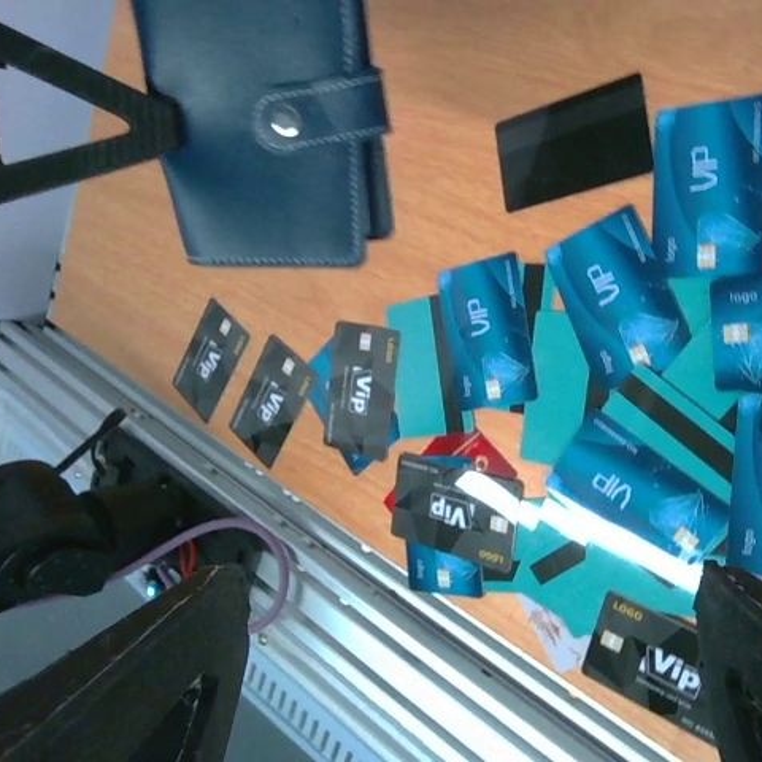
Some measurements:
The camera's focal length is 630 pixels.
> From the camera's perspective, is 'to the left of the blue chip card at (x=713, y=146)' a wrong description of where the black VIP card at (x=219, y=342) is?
No
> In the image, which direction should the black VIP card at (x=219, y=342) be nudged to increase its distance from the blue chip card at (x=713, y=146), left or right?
Left
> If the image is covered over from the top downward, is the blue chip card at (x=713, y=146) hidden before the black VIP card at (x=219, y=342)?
Yes
